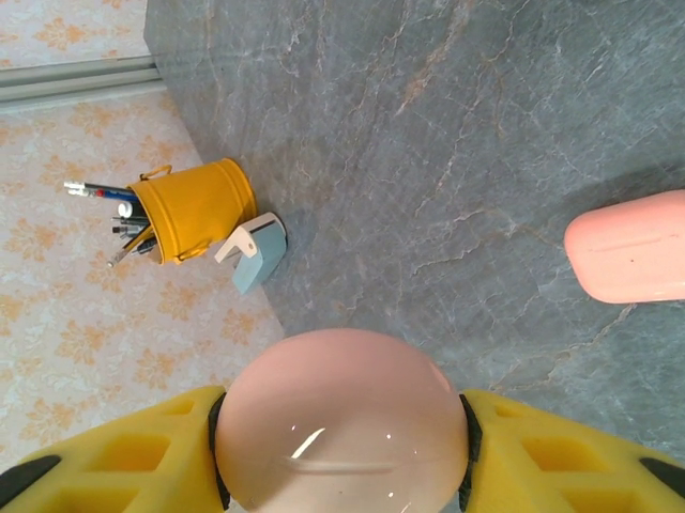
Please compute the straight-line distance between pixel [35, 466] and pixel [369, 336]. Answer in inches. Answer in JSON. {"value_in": 2.3}
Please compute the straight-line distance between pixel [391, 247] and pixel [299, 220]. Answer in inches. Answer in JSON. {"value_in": 5.2}
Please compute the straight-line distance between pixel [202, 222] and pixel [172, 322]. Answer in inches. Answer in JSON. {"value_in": 7.9}
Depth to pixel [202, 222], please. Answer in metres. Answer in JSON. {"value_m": 0.452}
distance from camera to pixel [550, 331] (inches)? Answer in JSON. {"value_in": 9.6}
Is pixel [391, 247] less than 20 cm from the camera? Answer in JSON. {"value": false}
